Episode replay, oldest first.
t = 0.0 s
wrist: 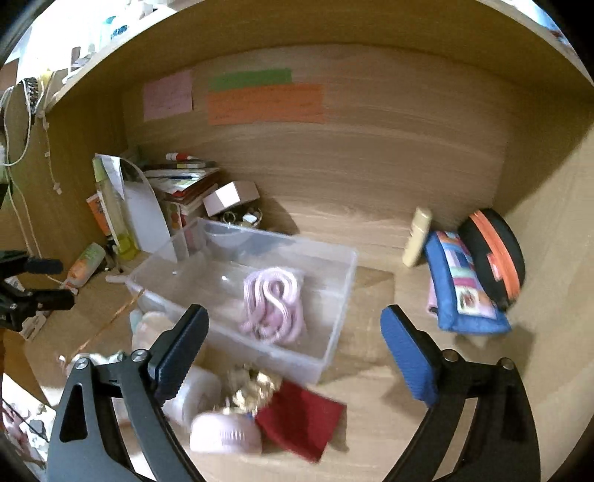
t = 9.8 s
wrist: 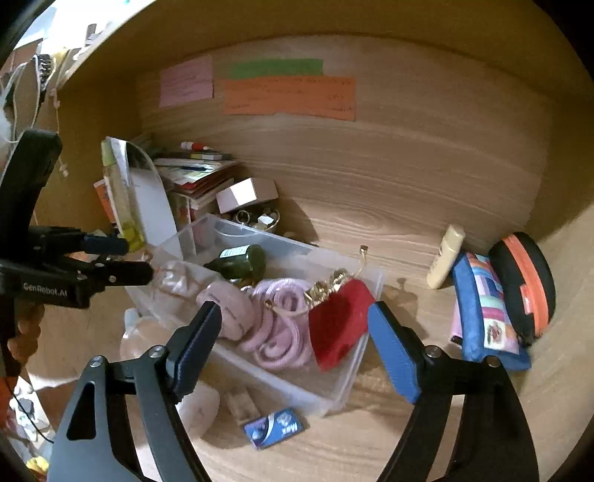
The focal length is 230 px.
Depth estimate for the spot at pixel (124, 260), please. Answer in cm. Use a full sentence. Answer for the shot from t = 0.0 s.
The spot at pixel (124, 260) is at a depth of 36.5 centimetres.

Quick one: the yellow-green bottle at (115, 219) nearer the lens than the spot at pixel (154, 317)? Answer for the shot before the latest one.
no

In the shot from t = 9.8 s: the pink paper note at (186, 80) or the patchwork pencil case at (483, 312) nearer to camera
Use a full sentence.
Between the pink paper note at (186, 80) and the patchwork pencil case at (483, 312), the one that comes first in depth is the patchwork pencil case.

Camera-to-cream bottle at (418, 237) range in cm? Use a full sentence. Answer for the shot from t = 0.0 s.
The cream bottle at (418, 237) sits 30.6 centimetres from the camera.

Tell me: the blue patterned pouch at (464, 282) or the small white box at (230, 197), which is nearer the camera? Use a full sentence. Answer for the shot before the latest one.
Of the two, the blue patterned pouch at (464, 282) and the small white box at (230, 197), the one nearest the camera is the blue patterned pouch.

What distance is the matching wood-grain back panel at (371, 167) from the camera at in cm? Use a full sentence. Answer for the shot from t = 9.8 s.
The matching wood-grain back panel at (371, 167) lies at roughly 29.0 centimetres from the camera.

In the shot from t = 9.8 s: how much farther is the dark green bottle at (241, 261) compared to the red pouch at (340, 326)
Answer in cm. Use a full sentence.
The additional distance from the camera to the dark green bottle at (241, 261), beyond the red pouch at (340, 326), is 7.1 centimetres.

